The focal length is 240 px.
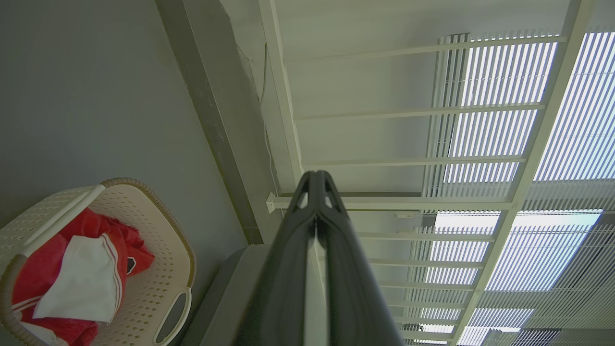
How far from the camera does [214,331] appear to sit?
555mm

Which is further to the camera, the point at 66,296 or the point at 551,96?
the point at 551,96

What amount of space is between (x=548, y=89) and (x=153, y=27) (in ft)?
3.67

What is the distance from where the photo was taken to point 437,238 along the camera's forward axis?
40.84 inches

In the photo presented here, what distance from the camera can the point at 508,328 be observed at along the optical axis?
141.6 centimetres

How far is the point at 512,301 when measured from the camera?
1.28 m

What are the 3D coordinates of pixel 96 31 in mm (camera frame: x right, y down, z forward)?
(-407, -258, 430)

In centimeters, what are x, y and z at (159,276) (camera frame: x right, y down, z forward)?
(-30.4, 23.0, 47.2)

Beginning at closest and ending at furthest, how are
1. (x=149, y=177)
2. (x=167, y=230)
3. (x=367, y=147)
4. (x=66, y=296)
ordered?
(x=66, y=296)
(x=167, y=230)
(x=149, y=177)
(x=367, y=147)

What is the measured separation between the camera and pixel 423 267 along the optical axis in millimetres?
1147

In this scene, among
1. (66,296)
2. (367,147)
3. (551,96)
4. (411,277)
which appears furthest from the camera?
(411,277)

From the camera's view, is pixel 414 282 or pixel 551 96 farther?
pixel 414 282

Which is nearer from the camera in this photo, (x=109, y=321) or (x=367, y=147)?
(x=109, y=321)

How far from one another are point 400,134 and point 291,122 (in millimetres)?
454

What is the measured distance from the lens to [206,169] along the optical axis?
0.76m

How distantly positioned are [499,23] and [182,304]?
1.24 m

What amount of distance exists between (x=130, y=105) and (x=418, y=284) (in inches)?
54.57

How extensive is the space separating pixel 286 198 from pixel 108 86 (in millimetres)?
769

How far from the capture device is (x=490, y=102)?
760 millimetres

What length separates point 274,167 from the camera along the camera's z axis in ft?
3.85

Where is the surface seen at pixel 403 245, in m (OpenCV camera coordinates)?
(0.470, 0.391, 1.130)

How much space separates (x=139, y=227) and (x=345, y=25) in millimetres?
814

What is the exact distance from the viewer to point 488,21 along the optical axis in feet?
2.29
